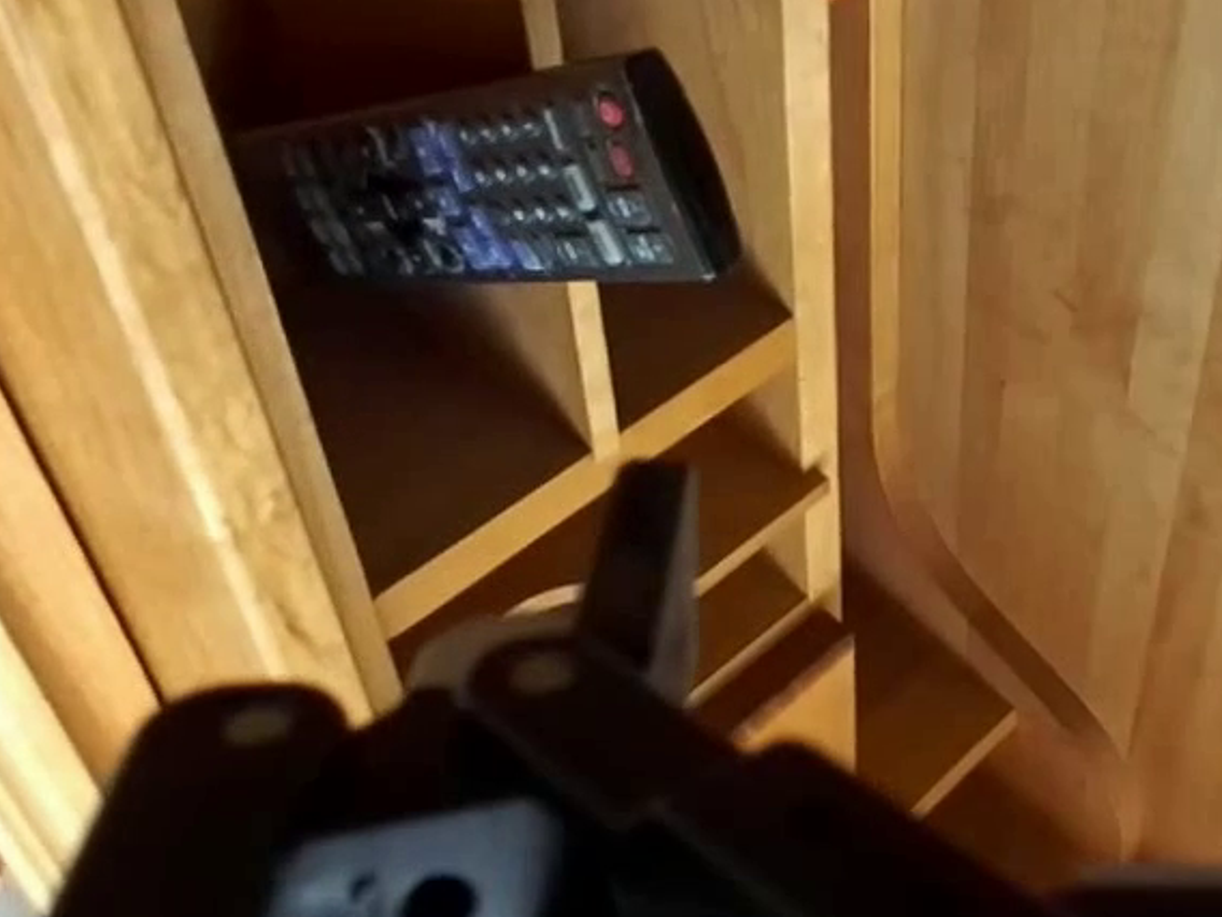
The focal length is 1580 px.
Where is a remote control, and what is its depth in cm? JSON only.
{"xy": [530, 177], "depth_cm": 36.3}
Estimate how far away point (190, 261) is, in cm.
25.8
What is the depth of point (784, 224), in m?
0.483
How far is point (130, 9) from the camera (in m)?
0.236
